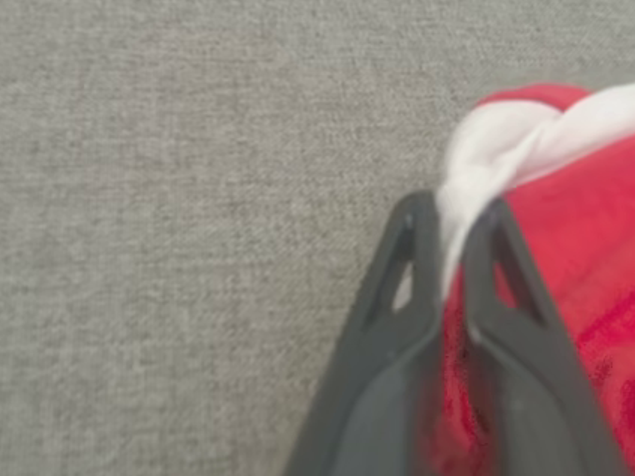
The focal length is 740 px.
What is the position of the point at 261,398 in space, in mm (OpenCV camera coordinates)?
(-7, 23, 111)

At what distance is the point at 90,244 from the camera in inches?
4.90

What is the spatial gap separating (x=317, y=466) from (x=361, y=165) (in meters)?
0.077

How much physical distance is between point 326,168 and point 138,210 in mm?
32

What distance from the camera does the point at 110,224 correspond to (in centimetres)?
12.7

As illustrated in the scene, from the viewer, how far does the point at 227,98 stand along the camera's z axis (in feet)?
0.477

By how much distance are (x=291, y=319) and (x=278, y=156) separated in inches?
1.32

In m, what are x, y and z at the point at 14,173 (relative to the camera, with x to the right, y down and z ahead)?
(-0.049, -0.011, 0.132)

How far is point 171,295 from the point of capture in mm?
120

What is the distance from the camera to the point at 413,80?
0.503 feet

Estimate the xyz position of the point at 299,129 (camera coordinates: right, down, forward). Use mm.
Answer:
(-3, -21, 142)

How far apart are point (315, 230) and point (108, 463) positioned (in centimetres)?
4.6

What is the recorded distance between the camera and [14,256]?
122mm

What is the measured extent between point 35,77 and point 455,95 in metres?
0.080

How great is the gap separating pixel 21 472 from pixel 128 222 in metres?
0.040

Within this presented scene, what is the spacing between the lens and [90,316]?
11.7cm

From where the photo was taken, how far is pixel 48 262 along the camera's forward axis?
0.400 feet

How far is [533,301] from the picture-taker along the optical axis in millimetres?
83
